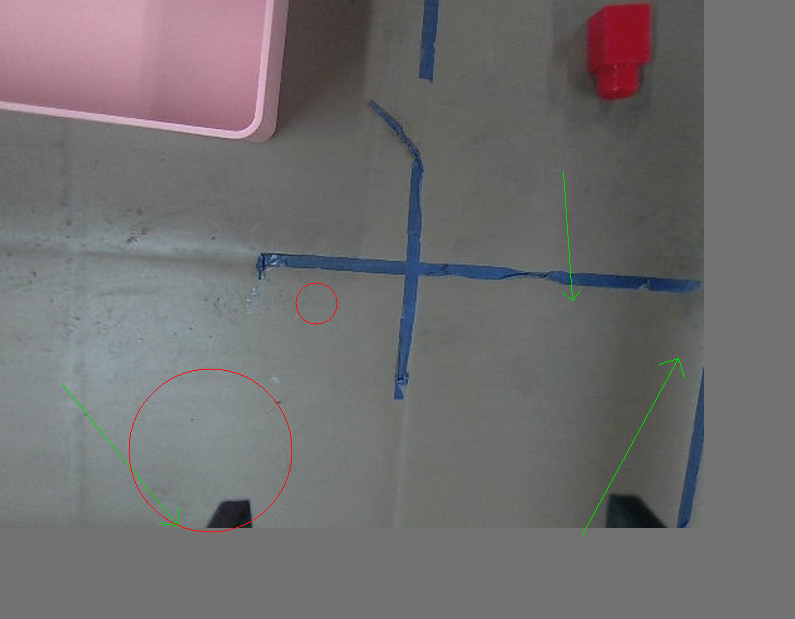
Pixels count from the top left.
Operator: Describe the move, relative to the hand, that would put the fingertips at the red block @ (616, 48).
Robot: 142 mm right, 199 mm up, 249 mm forward
